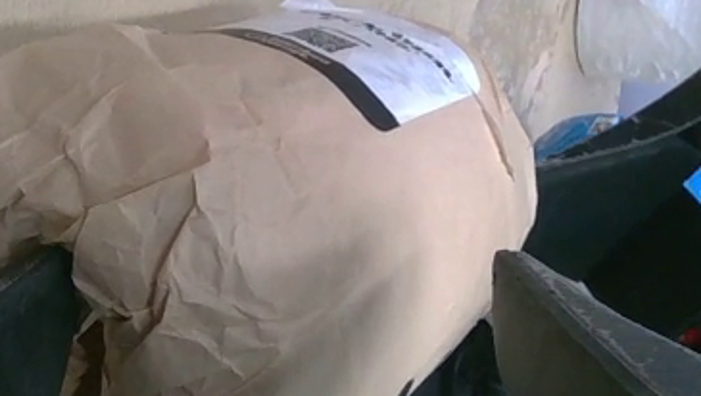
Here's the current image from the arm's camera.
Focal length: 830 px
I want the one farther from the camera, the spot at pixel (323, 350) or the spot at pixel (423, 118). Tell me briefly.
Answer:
The spot at pixel (423, 118), I'd say.
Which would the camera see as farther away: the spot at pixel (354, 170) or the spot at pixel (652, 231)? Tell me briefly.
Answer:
My answer is the spot at pixel (652, 231).
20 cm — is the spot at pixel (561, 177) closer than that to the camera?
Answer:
no
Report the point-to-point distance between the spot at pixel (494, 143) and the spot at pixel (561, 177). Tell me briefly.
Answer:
~6.1 cm
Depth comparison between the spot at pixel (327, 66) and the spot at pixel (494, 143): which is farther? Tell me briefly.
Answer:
The spot at pixel (494, 143), it's more distant.
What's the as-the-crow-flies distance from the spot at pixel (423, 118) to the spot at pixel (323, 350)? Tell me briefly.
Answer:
~6.2 cm
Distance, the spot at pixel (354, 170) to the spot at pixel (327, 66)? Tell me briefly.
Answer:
Roughly 2.7 cm.
